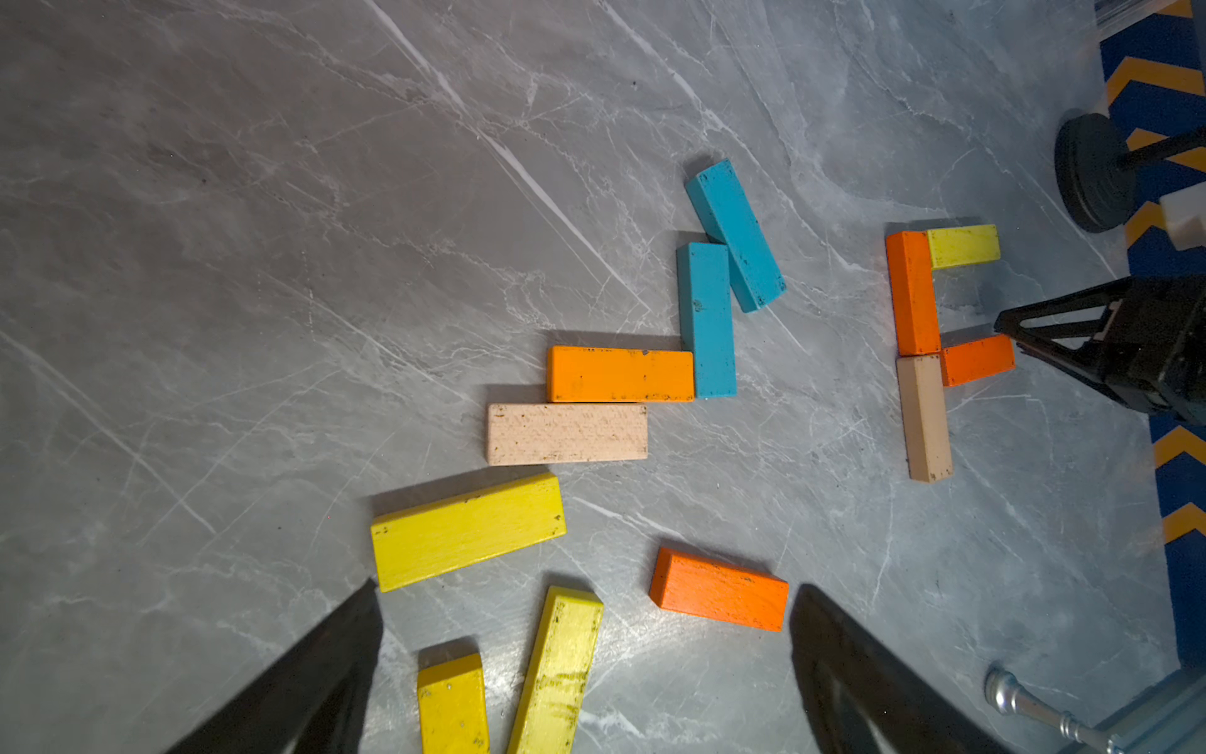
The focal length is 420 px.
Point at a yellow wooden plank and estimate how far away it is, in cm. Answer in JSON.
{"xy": [454, 726], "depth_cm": 19.4}
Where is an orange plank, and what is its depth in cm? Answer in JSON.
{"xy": [911, 273], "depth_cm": 32.3}
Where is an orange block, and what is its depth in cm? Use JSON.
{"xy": [701, 587], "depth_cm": 24.3}
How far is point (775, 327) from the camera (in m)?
0.291
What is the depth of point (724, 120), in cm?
28.9
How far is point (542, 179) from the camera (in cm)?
24.1
